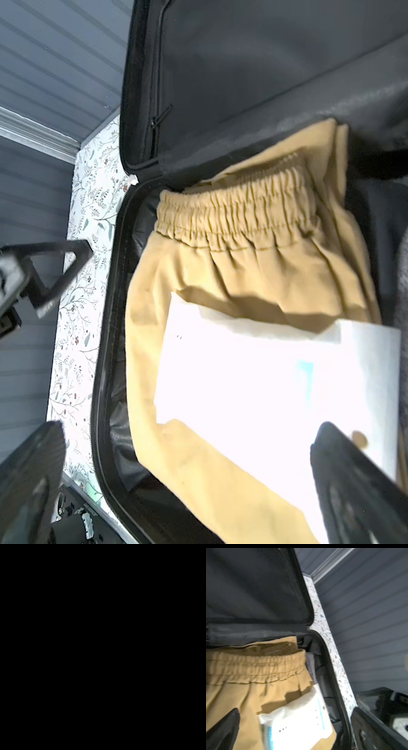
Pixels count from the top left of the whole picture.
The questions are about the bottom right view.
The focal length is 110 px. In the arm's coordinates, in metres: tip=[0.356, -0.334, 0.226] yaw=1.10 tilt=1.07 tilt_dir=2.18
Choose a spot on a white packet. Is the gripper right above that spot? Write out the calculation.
White packet: at (298, 722)
Going straight down, the gripper lands at: (252, 710)
Error right in the picture ~ 0.084 m
Error up in the picture ~ -0.021 m
Picture right, in the arm's axes = (cos(yaw), sin(yaw)) = (cos(1.10), sin(1.10)) = (0.454, 0.891)
Picture up, in the arm's axes = (-sin(yaw), cos(yaw)) = (-0.891, 0.454)
Move = error right * picture right + error up * picture up = 0.084 * (0.454, 0.891) + (-0.021) * (-0.891, 0.454) = (0.057, 0.065) m
New position = tip + move = (0.356, -0.334) + (0.057, 0.065) = (0.413, -0.269) m
Length of the move = sqrt(0.057**2 + 0.065**2) = 0.086 m
Lined up (within 0.02 m)? 0.086 >= 0.02, so no
